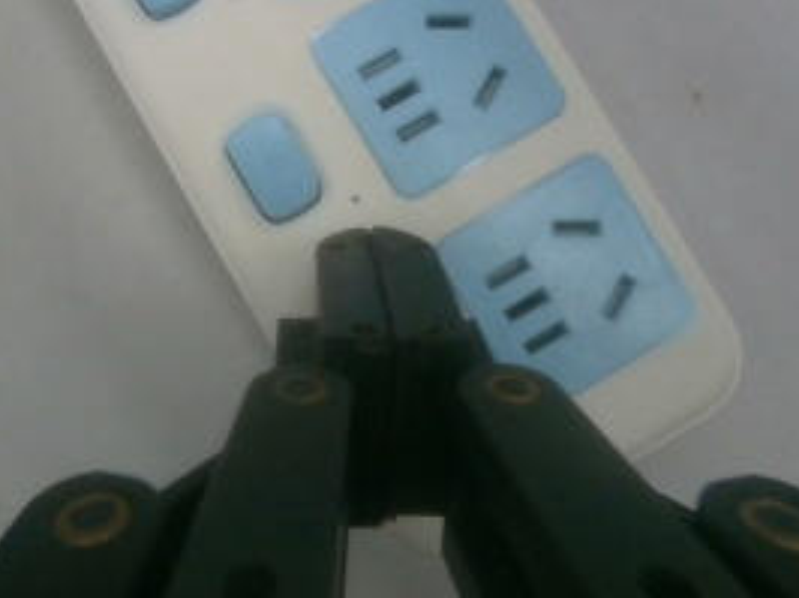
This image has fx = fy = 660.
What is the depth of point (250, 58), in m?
0.114
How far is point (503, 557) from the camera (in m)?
0.062
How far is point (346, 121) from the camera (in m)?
0.113
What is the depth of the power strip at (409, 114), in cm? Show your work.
Real span ≈ 6.9 cm
Edges: (213, 236), (548, 29)
Span in the image = √((548 - 213)² + (236 - 29)²) = 394 px
Distance = focal length · real span / span in the image = 660 · 6.9 / 394 = 11.6 cm
